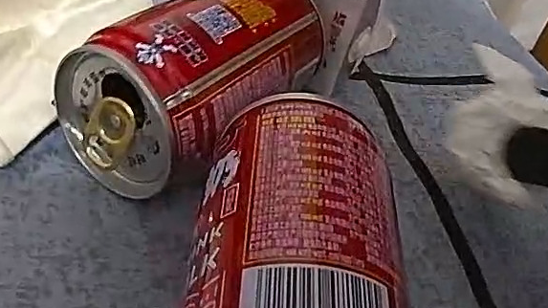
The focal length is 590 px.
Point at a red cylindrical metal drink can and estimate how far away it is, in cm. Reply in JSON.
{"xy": [147, 99], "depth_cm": 14.6}
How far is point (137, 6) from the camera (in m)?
0.204
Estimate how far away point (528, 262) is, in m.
0.200
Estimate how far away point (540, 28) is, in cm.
160.5
